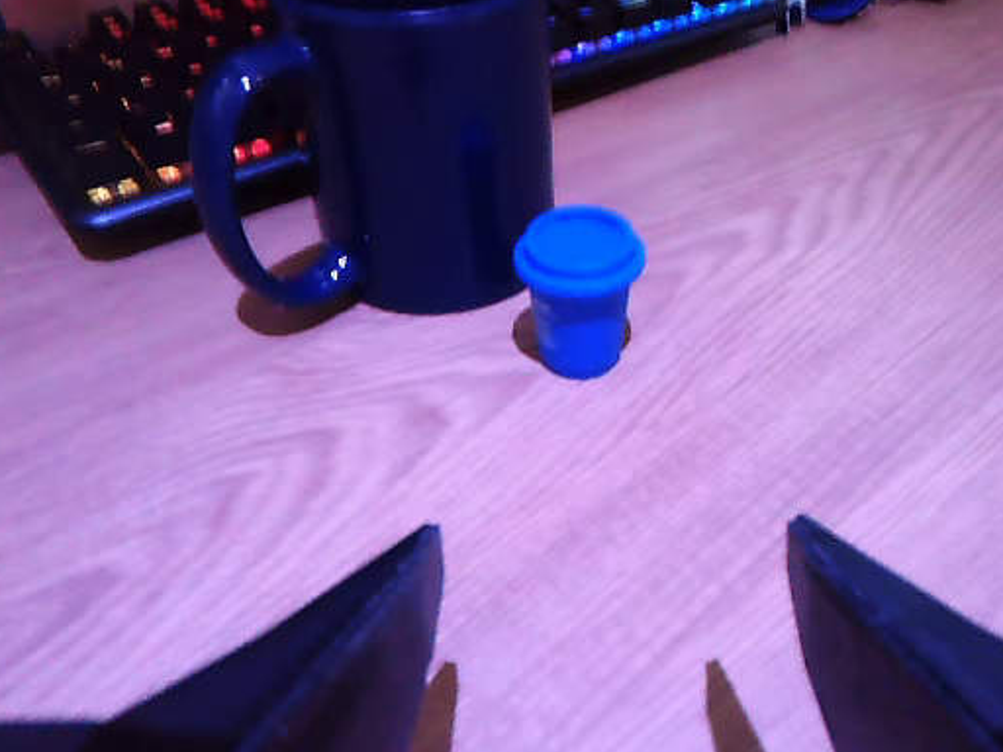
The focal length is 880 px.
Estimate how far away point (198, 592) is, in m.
0.20
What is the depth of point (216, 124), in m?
0.23
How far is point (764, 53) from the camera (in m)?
0.46
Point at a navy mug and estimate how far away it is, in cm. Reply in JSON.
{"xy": [416, 32], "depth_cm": 22.9}
